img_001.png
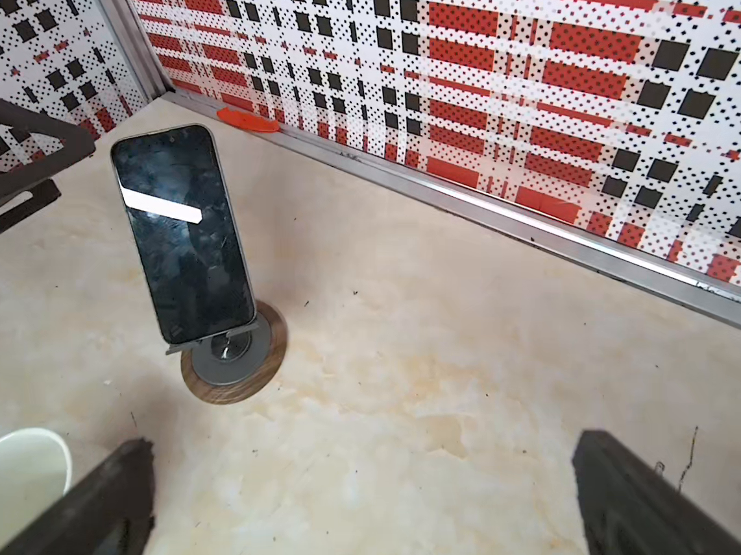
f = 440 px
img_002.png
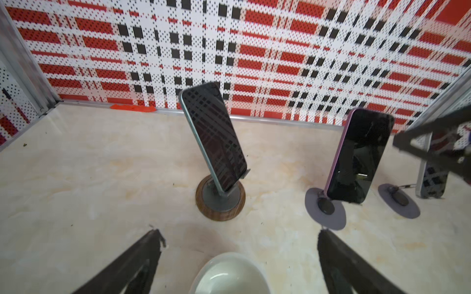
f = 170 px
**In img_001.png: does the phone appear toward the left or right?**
left

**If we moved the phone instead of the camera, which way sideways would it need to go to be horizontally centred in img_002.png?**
left

